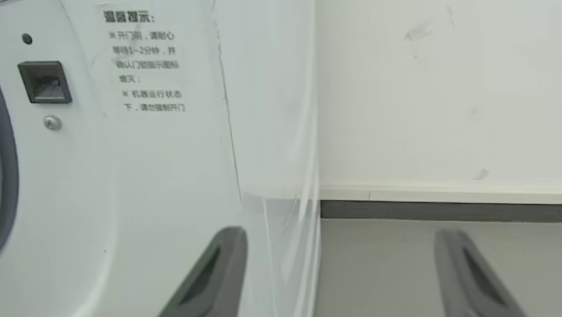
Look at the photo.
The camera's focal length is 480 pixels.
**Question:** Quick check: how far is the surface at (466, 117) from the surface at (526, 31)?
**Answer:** Best guess: 16.8cm.

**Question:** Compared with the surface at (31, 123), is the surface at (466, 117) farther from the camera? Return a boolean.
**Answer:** true

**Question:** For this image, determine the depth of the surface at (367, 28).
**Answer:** It's 81.4cm away.

